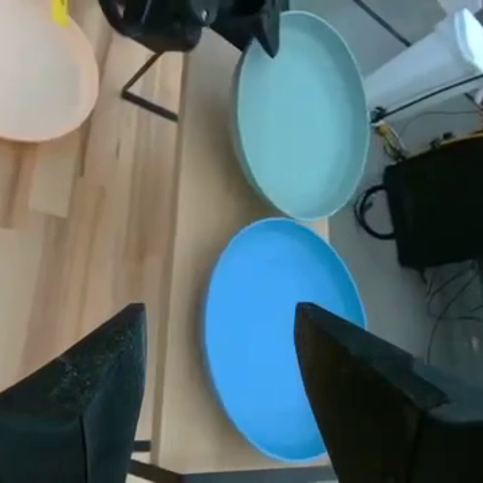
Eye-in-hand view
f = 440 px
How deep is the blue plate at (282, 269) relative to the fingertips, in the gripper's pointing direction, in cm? That'd be 26.5 centimeters.
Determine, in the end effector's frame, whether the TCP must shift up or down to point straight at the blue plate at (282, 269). You'd move down.
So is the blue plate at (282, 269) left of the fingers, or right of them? That's right.
